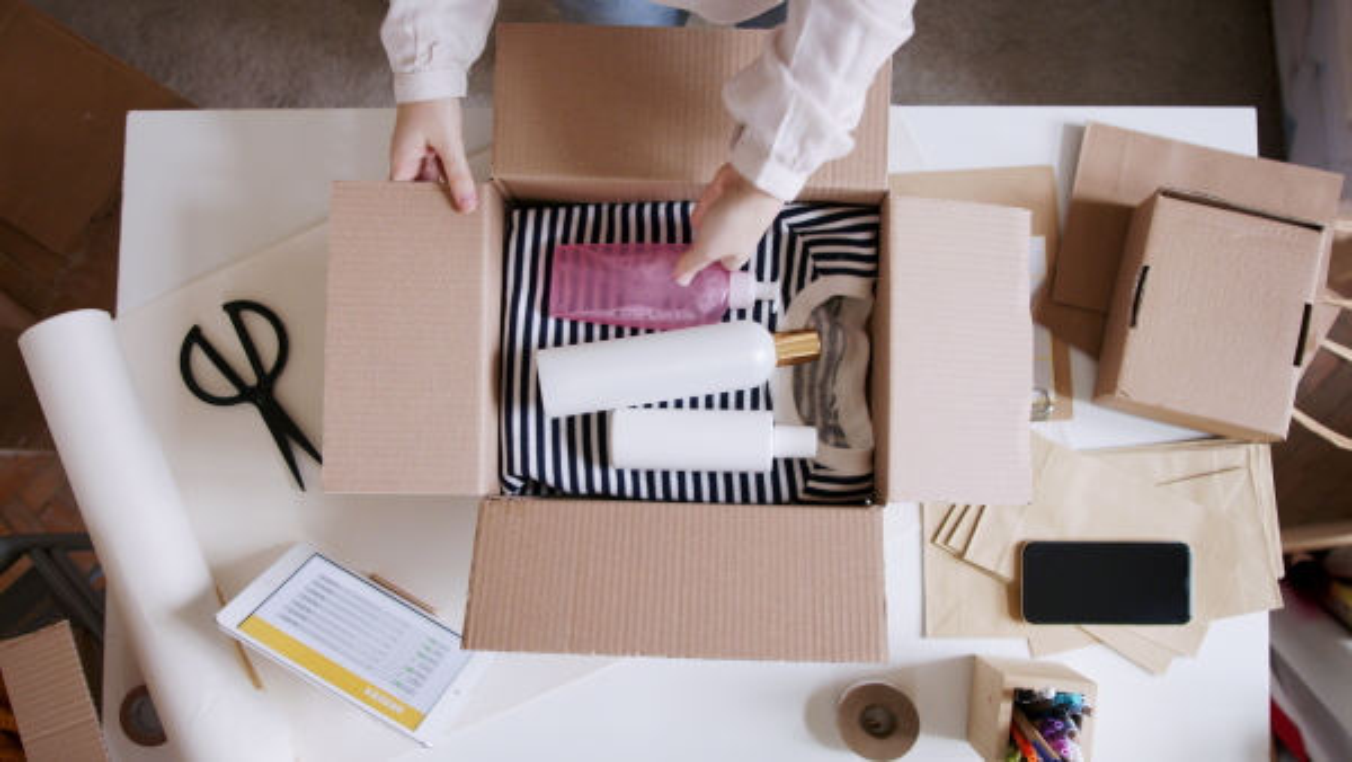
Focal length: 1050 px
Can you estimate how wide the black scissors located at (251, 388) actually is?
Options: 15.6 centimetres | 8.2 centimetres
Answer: 8.2 centimetres
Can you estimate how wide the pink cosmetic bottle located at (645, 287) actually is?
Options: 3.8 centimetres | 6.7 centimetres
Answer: 6.7 centimetres
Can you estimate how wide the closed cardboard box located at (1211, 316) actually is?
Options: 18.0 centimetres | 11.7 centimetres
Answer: 18.0 centimetres
